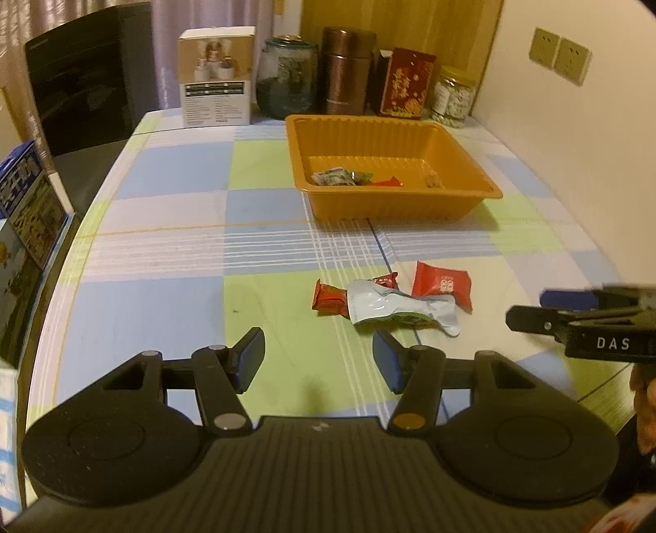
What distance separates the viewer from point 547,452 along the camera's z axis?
4.0 cm

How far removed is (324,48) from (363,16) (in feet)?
0.46

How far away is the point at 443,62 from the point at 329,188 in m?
0.60

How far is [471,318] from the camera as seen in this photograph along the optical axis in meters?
0.29

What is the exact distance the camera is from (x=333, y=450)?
0.05 meters

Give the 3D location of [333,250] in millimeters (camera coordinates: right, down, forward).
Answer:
(14, -10, 343)

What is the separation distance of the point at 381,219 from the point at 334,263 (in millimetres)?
101

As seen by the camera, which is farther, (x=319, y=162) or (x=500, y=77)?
(x=500, y=77)

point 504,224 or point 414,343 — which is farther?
point 504,224

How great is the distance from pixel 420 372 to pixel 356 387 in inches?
6.72

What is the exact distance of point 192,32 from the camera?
0.41 metres

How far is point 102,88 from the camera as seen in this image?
1.724ft

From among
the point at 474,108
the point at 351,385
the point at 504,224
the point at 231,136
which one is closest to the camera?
the point at 351,385

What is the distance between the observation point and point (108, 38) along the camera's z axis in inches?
17.13

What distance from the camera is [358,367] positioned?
0.25 metres

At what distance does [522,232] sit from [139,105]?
886 mm

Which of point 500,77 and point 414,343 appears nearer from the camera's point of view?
point 414,343

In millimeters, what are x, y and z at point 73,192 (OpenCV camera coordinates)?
(-772, -208, 709)

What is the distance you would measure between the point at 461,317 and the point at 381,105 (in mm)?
495

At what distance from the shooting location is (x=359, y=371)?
0.25 m

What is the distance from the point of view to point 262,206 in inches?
14.90

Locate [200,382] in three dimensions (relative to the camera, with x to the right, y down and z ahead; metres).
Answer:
(-0.033, 0.034, 0.076)

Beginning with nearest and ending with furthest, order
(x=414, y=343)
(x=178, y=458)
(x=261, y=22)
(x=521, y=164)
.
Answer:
(x=178, y=458) → (x=414, y=343) → (x=521, y=164) → (x=261, y=22)
